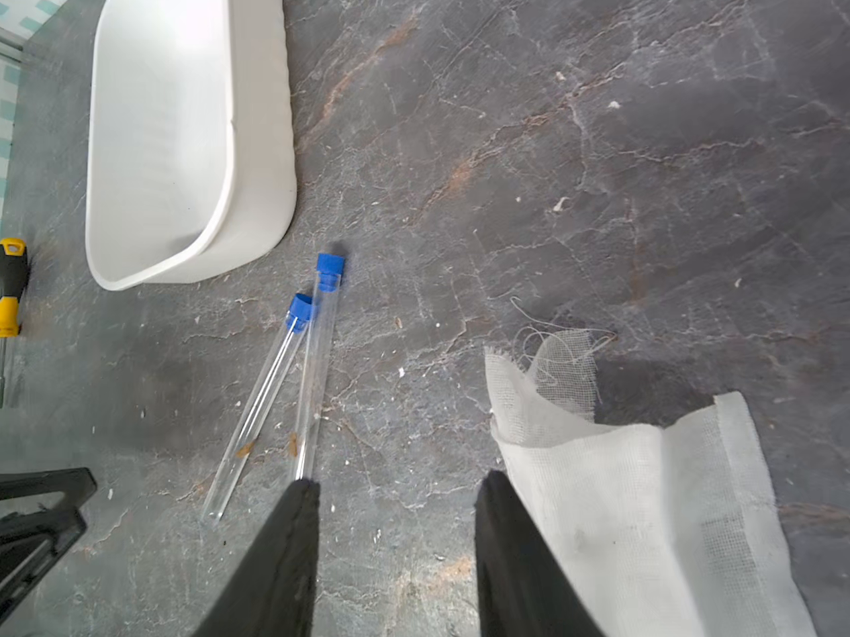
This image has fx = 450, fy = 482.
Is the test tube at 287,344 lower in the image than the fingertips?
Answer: no
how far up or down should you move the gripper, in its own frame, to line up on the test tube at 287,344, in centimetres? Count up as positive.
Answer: -8.8
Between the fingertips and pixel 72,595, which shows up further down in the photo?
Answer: pixel 72,595
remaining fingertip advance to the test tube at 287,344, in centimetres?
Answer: 17.4
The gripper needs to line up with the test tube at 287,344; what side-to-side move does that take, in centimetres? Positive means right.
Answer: -6.9
